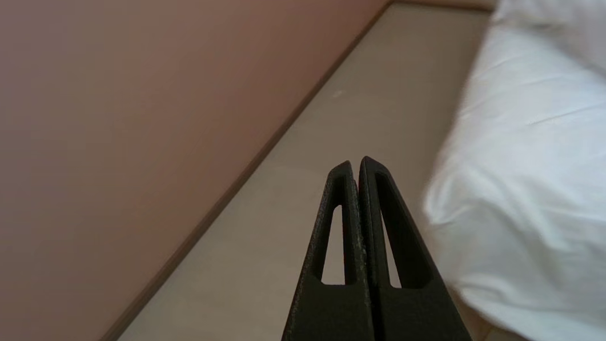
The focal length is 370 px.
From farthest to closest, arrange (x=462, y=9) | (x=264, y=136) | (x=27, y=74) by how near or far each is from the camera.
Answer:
1. (x=462, y=9)
2. (x=264, y=136)
3. (x=27, y=74)

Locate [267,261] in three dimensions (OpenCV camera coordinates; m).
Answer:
(-0.107, 0.277, 1.128)

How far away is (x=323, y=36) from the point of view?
174.4cm

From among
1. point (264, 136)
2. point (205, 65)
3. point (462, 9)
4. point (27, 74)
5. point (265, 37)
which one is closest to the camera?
point (27, 74)

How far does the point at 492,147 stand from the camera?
57.0 centimetres

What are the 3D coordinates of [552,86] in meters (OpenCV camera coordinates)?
(0.458, -0.154, 0.663)

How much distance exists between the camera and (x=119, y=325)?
0.992 metres

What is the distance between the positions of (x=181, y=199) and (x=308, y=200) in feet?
1.378

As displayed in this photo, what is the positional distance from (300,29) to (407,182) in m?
0.748

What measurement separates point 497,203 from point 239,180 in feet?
3.196

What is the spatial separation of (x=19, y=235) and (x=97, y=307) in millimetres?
289

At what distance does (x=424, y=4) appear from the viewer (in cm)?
257.2

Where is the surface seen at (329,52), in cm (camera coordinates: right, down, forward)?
(13.5, -57.5, 185.6)

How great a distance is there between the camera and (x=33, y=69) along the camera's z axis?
704mm

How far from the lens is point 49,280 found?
0.806 meters

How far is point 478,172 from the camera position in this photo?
0.551 metres

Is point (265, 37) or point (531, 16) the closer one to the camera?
point (531, 16)

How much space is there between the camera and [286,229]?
1210 millimetres

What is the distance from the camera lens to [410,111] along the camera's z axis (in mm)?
1661

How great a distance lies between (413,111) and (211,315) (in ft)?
3.885

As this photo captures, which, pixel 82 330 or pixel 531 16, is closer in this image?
pixel 531 16

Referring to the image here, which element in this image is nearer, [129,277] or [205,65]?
[129,277]

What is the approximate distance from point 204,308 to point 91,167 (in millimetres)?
474
